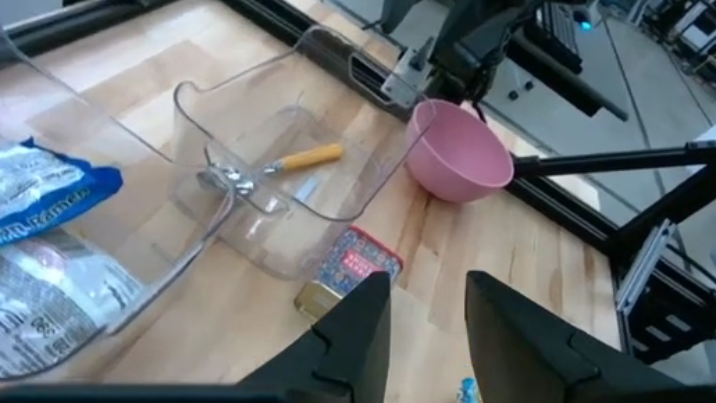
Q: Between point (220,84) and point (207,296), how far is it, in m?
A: 0.272
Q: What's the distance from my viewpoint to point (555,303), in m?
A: 0.551
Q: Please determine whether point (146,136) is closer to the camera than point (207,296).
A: no
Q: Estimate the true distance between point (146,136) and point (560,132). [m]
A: 3.072
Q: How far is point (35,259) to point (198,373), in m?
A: 0.126
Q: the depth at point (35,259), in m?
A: 0.273
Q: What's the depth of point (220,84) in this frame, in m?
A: 0.531
